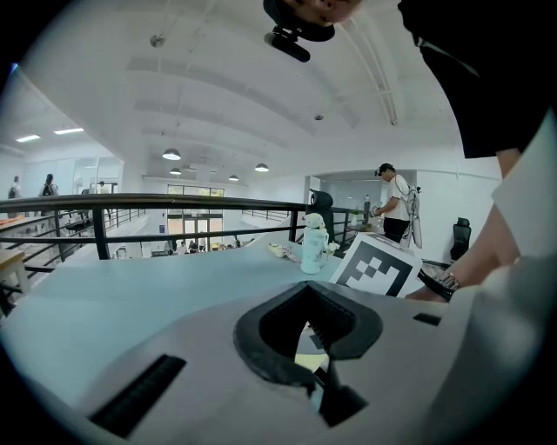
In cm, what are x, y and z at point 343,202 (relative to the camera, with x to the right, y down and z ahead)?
(246.6, -56.6, 439.9)

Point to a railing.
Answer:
(131, 208)

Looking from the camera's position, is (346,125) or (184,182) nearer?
(346,125)

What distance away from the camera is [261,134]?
4181 millimetres

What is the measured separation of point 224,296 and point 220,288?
0.04m

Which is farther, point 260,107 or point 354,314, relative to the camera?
point 260,107

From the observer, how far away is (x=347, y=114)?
269.4cm

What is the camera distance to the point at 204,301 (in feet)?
0.87

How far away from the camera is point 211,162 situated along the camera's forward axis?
561.4 cm

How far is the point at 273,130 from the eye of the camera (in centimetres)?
402.6

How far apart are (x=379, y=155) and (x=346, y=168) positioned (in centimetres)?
101.7

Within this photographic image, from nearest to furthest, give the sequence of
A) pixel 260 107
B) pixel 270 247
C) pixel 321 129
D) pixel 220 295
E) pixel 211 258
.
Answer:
pixel 220 295, pixel 211 258, pixel 270 247, pixel 260 107, pixel 321 129

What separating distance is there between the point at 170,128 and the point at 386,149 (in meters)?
6.45

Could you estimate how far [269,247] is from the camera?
0.68 meters

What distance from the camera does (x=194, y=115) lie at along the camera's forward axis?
2875mm

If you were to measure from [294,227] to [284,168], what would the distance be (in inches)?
185.37

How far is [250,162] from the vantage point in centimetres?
622.6

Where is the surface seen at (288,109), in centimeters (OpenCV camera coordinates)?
(37.0, -302.1, 297.1)
